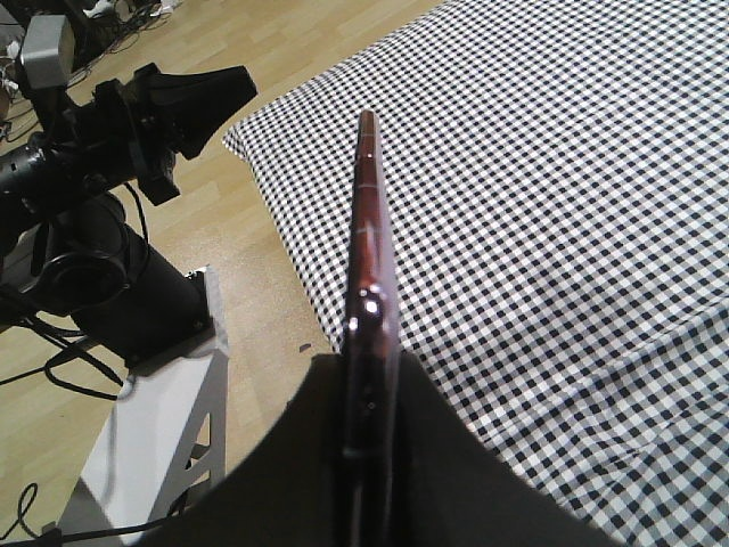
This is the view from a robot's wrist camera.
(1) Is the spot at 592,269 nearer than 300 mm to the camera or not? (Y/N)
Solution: N
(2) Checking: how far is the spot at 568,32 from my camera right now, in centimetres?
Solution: I'd estimate 104.4 cm.
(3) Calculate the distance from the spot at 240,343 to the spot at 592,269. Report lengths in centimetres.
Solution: They're about 113.3 cm apart.
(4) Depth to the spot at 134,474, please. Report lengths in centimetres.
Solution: The depth is 51.3 cm.
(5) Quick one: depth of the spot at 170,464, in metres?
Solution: Around 0.509 m.
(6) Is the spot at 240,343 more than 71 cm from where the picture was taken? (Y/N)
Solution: Y
